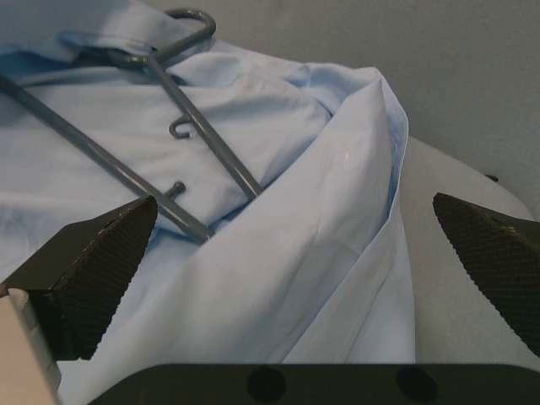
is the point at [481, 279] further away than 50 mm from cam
yes

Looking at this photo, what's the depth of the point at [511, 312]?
The camera is 9.6 cm from the point at [511, 312].

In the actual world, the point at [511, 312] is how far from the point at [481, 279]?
About 1.4 cm.

